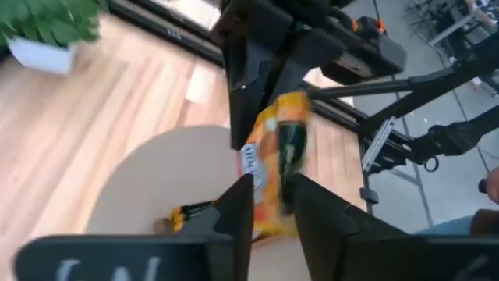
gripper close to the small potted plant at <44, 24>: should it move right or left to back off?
right
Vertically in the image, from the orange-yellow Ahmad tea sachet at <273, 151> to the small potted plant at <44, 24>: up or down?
up
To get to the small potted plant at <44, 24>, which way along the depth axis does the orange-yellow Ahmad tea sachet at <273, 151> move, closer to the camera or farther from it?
farther
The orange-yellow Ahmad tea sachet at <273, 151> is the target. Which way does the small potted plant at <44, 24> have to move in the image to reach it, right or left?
right
